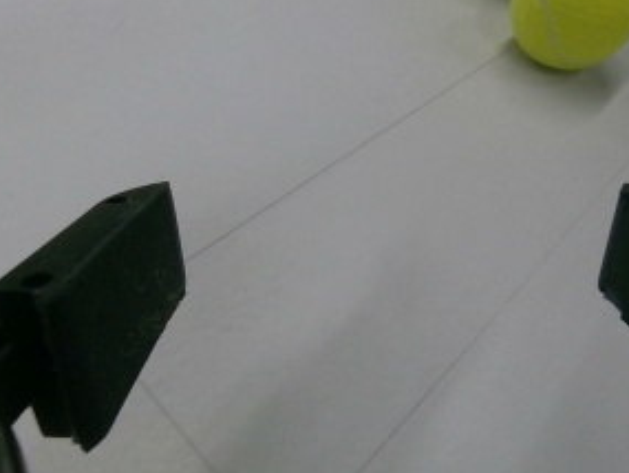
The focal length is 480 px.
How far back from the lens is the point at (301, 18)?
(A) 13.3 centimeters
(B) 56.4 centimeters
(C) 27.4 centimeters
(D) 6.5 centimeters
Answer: (C) 27.4 centimeters
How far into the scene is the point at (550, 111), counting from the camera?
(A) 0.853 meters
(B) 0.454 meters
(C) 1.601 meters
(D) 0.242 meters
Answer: (D) 0.242 meters
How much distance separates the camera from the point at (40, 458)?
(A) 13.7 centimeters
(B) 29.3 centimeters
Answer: (A) 13.7 centimeters
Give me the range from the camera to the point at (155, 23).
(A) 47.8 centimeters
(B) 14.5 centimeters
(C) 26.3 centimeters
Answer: (C) 26.3 centimeters
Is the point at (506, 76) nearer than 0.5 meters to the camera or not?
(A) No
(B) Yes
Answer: (B) Yes
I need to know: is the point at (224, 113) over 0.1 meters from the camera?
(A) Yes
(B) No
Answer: (A) Yes
